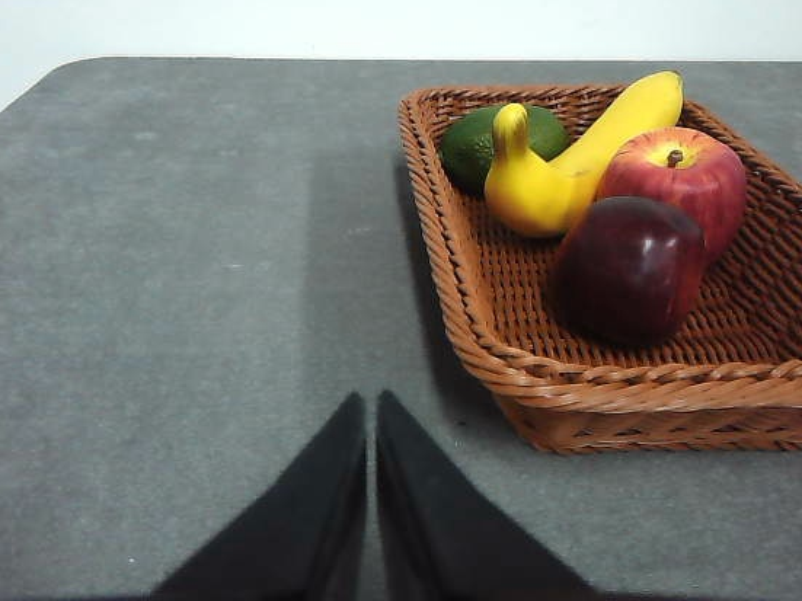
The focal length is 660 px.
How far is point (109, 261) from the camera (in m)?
0.373
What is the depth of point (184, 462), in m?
0.257
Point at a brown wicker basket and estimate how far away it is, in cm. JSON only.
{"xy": [580, 374], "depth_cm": 21.4}
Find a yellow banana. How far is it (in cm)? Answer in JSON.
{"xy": [580, 165], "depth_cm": 37.0}
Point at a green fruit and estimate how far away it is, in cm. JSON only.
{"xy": [478, 143], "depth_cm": 39.9}
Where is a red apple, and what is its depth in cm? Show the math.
Position in the image: (674, 181)
Opposite edges: (623, 147), (741, 222)
Size in the image = sqrt((741 - 623)**2 + (222 - 147)**2) = 140 px
Physical size ~ 6.6 cm
Distance from the camera = focal length * physical size / size in the image = 660 * 6.6 / 140 = 31.1 cm
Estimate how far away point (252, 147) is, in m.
0.507
